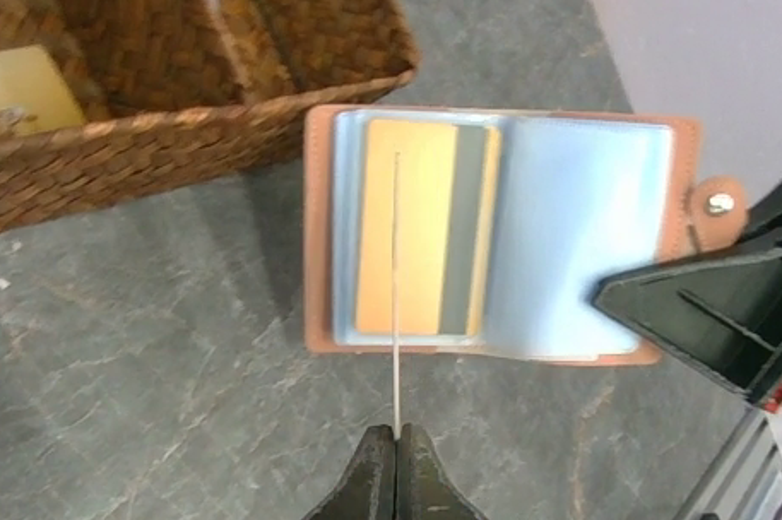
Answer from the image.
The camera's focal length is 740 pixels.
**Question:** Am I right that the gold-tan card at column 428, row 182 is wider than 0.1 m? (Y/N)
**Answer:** N

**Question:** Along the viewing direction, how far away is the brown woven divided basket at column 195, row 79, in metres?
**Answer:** Maybe 0.266 m.

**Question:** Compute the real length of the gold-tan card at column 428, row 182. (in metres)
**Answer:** around 0.085 m

